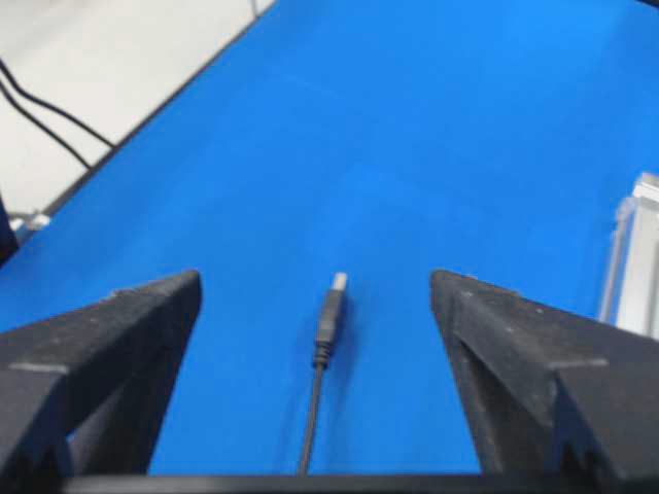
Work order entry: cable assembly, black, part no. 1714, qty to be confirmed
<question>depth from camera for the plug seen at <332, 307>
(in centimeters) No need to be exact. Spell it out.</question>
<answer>twenty-seven centimetres</answer>
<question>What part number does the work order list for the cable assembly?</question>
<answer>Part no. 1714</answer>
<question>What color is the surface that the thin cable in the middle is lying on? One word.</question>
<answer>Blue</answer>
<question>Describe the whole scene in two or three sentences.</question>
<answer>Two dark gripper fingers reach in from the lower corners, with a black cable ending in a metallic-tipped connector between them on a blue surface. Dark cables cross a pale area at the upper left. A silvery or whitish object is partly visible at the right edge.</answer>
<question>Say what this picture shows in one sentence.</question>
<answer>A wrist-camera view of two dark gripper fingers on either side of a black cable end with a metallic tip, lying on a flat blue surface.</answer>
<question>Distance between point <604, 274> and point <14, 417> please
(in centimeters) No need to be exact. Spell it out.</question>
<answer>thirty centimetres</answer>
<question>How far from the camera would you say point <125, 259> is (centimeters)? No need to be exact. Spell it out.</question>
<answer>twenty-nine centimetres</answer>
